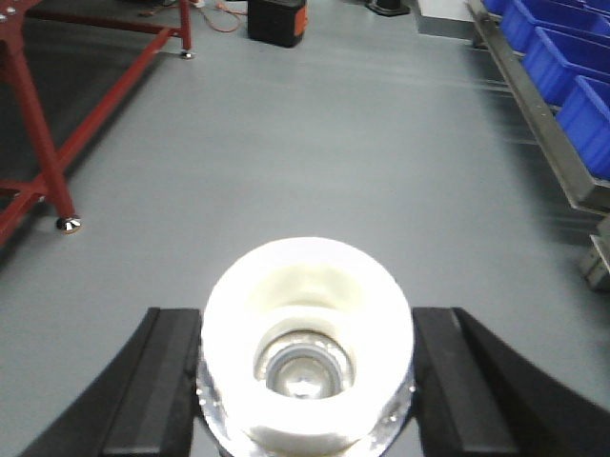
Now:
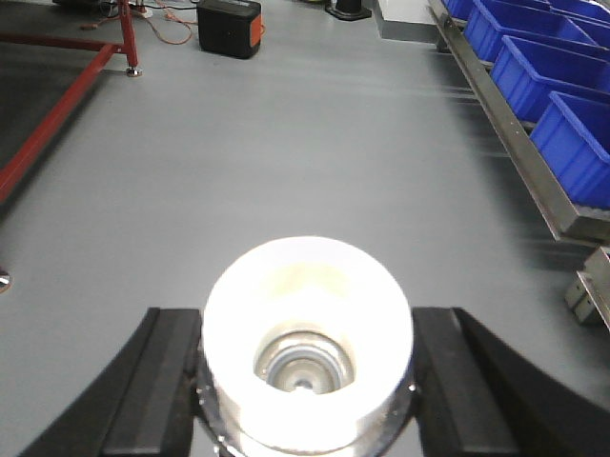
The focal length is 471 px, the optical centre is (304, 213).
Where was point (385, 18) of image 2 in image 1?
[423, 14]
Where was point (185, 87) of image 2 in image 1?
[233, 70]
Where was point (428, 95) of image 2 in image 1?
[461, 86]
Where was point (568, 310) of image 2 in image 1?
[581, 278]
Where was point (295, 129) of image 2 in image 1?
[333, 111]
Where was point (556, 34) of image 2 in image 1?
[588, 29]
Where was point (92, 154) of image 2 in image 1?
[150, 124]
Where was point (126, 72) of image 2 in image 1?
[180, 55]
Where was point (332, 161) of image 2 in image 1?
[366, 140]
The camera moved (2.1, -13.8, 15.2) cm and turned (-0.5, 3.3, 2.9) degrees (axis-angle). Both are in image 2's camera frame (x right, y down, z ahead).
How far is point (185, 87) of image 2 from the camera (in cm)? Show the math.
In image 1: (233, 70)
Lens distortion: small
Without the rotation = (233, 70) rotated by (0.5, -3.3, -2.9) degrees = (197, 68)
Disparity in y = 68 - 87 = -19 px
Pixels from centre = 68 - 213 = -145 px
Depth = (focal length * move down - pixels from centre * move ahead) / disparity = (471 * (-13.8) - (-145) * 15.2) / (-19) = (-6499.8 - (-2204)) / (-19) = -4295.8 / (-19) = 226.1 cm
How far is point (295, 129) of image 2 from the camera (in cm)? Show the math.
In image 1: (333, 111)
Lens distortion: small
Without the rotation = (333, 111) rotated by (0.5, -3.3, -2.9) degrees = (301, 106)
Disparity in y = 106 - 129 = -23 px
Pixels from centre = 106 - 213 = -107 px
Depth = (focal length * move down - pixels from centre * move ahead) / disparity = (471 * (-13.8) - (-107) * 15.2) / (-23) = (-6499.8 - (-1626.4)) / (-23) = -4873.4 / (-23) = 211.9 cm
